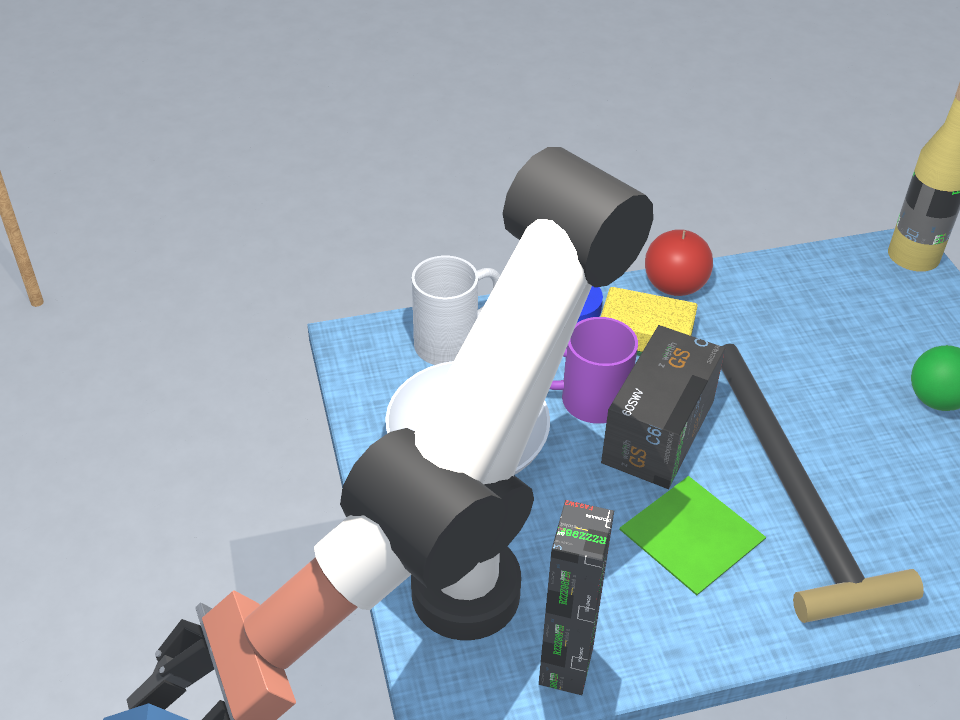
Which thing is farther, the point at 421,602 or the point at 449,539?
the point at 421,602

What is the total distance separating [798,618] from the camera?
1035 millimetres

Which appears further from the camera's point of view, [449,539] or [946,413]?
[946,413]

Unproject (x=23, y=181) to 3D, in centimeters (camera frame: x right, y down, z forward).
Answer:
(-115.0, -45.0, 297.9)

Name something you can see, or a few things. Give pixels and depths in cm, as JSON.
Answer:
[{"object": "tile", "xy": [692, 534], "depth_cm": 109.4}, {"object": "mug", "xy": [445, 314], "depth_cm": 119.6}]

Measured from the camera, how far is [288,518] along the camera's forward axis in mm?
2244

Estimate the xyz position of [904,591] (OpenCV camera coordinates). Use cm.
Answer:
(37.0, 20.2, 103.1)

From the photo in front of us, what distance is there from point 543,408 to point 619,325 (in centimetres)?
11.5

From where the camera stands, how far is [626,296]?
1.276 m

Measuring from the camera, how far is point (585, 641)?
92.2 centimetres

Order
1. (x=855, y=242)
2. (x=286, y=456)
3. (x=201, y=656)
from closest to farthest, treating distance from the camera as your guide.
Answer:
(x=201, y=656)
(x=855, y=242)
(x=286, y=456)

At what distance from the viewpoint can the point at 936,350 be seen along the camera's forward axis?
118.9 cm

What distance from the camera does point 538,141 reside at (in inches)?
123.44

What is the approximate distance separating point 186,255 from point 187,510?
0.764 metres

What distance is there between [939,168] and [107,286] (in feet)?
6.445

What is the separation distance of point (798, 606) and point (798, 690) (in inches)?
41.92

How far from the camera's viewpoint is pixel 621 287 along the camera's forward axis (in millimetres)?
1342

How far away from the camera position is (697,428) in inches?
46.21
